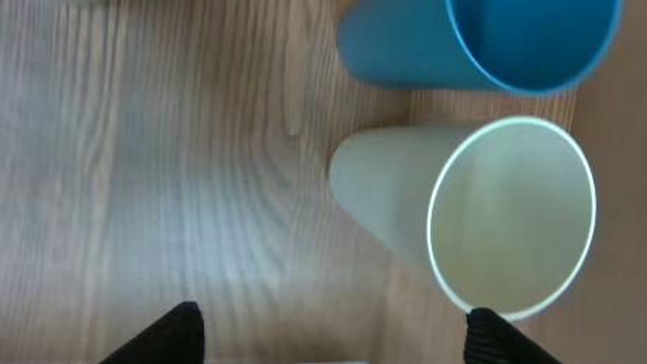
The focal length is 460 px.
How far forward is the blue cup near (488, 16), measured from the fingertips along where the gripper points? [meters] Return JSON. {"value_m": 0.218}
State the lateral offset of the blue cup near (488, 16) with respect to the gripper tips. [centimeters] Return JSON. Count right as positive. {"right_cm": 9.1}
